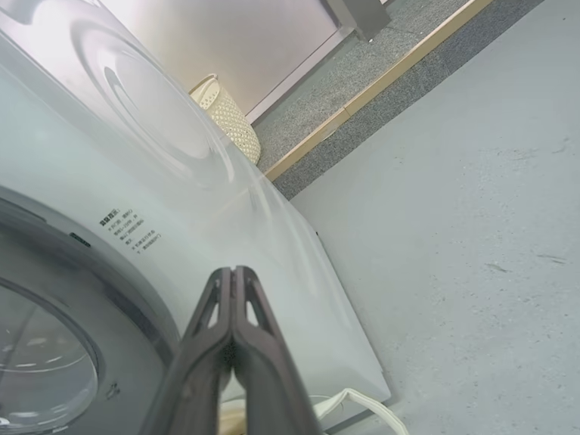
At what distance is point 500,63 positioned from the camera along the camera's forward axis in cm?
88.3

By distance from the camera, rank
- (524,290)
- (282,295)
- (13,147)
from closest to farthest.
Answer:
(13,147) < (282,295) < (524,290)

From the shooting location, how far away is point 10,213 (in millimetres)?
258

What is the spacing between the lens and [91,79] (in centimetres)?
33.4

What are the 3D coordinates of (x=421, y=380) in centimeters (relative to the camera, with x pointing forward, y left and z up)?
(55.3, -18.3, -23.0)

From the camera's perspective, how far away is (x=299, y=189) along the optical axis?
105.6cm

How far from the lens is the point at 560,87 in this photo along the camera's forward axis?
0.736 metres

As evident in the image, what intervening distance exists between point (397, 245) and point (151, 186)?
540 mm

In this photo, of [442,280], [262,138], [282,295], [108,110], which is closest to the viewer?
[108,110]

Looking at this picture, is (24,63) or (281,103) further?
(281,103)

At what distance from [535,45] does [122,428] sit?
1.029 meters

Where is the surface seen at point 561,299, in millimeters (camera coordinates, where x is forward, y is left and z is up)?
(518, -341, -105)

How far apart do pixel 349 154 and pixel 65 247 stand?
0.852 metres

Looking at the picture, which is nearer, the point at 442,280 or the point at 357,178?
the point at 442,280

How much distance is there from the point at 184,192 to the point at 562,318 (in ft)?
1.594

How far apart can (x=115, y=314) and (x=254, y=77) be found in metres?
1.052

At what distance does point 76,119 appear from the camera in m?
0.268

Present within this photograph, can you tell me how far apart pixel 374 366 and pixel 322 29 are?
3.318 feet

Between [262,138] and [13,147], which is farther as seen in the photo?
[262,138]

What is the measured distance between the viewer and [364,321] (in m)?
0.671

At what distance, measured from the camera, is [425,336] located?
0.592 m

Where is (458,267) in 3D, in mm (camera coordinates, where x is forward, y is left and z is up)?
(636, -264, -80)

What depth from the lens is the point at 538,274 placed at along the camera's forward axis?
55.5 centimetres
